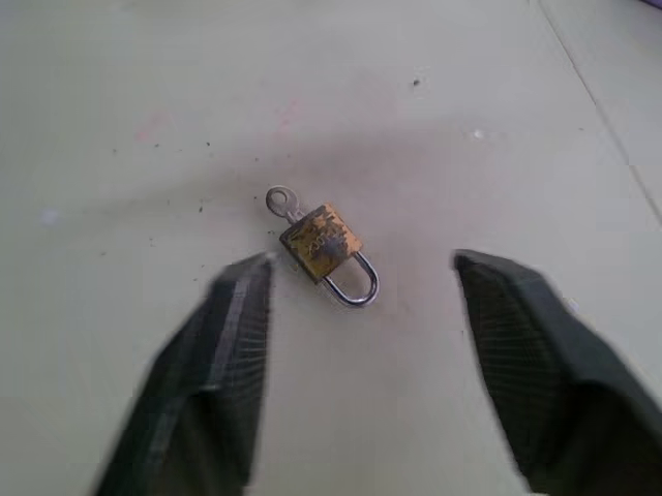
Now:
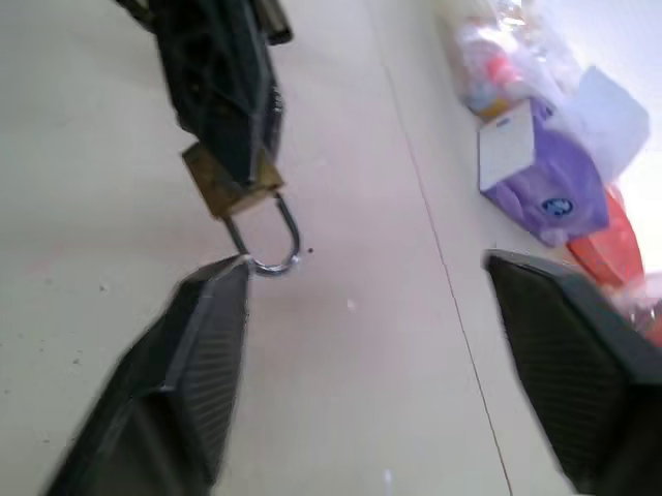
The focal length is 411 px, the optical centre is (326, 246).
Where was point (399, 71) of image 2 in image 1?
out of view
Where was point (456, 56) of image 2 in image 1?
out of view
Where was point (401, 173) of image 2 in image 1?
out of view
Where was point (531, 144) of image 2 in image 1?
out of view
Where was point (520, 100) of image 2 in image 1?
out of view
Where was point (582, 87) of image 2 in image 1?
out of view
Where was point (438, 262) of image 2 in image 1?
[580, 56]
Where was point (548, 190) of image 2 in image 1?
out of view
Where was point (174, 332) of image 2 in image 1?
on the gripper
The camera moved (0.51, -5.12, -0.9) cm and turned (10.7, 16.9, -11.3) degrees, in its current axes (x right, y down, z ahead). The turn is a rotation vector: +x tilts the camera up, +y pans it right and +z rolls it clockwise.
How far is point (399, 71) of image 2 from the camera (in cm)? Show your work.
Same point in image 1: out of view, so can't triangulate
Estimated depth ≈ 38.0 cm
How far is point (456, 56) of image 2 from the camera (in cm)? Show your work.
Same point in image 1: out of view, so can't triangulate
Estimated depth ≈ 42.0 cm
